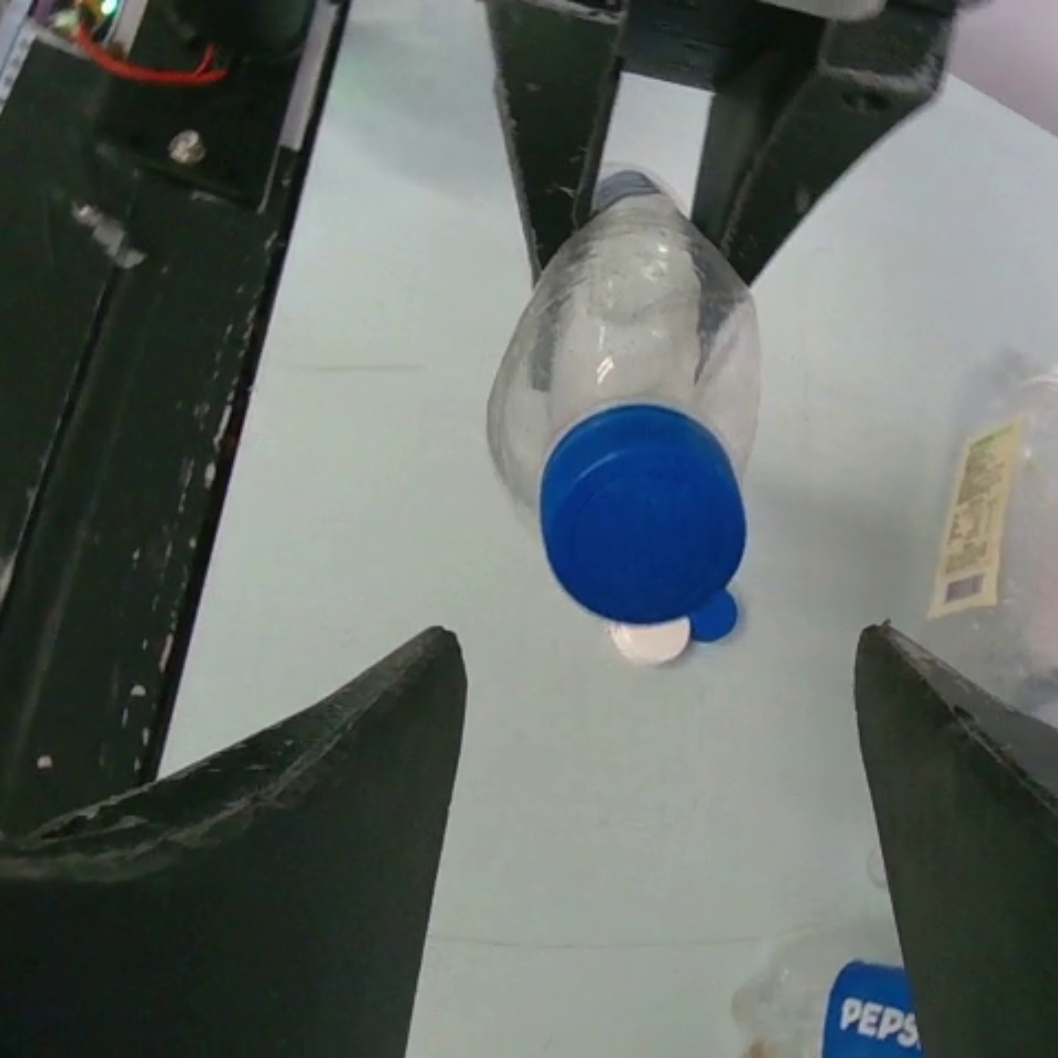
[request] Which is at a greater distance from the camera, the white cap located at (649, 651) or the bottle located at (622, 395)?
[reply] The white cap.
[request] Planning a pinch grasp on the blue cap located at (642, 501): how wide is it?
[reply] Approximately 28 millimetres.
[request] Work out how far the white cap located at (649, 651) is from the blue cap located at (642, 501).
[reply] Approximately 351 millimetres.
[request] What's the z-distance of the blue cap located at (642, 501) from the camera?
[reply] Approximately 132 millimetres.
